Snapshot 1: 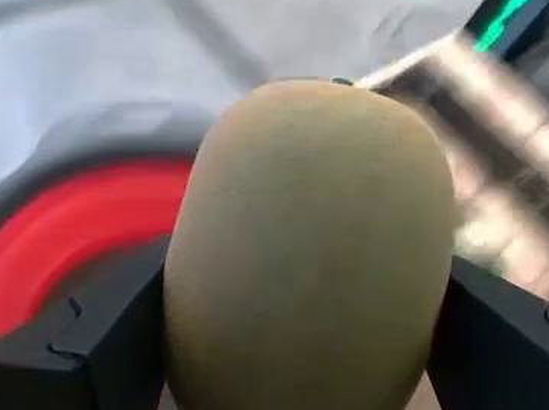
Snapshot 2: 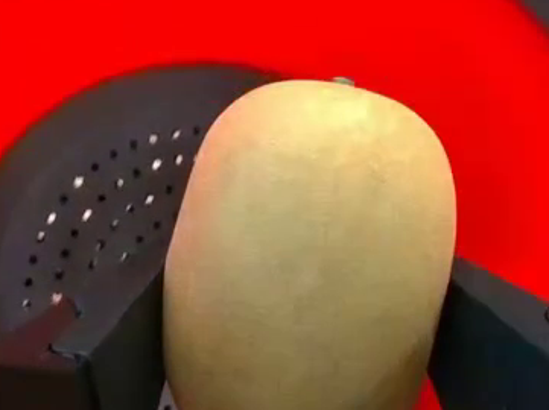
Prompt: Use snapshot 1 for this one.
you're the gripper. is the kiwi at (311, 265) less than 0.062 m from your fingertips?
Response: Yes.

